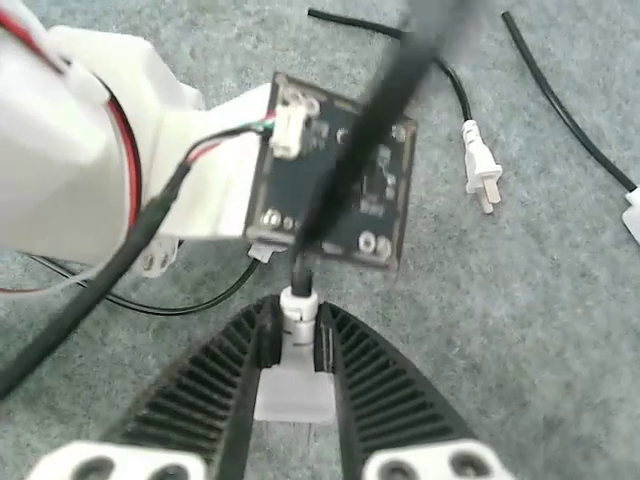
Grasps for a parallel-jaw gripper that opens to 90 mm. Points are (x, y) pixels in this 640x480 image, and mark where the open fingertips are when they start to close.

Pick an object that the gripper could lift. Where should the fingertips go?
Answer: [[445, 156], [500, 157]]

